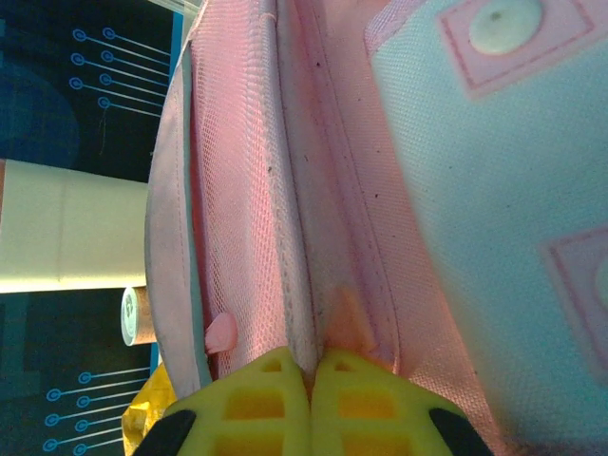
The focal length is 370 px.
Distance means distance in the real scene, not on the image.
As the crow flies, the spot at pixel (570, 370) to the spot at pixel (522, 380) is 10mm.
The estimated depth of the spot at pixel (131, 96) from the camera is 596mm.
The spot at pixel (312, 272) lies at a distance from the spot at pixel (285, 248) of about 8mm.
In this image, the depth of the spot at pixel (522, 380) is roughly 81mm.
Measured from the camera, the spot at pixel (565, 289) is 76mm away.
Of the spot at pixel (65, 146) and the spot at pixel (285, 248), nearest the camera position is the spot at pixel (285, 248).
